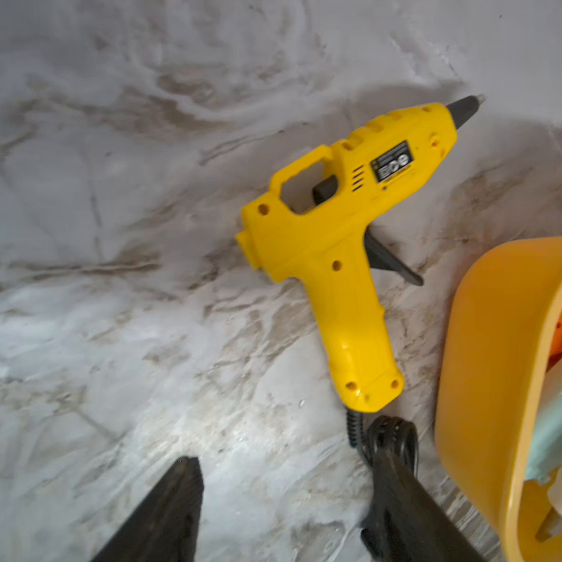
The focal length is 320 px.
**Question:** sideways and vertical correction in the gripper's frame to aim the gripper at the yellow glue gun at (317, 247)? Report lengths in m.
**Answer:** The gripper should go 0.012 metres right and 0.043 metres up.

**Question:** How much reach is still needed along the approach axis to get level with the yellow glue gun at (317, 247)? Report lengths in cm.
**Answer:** Estimated 6.6 centimetres.

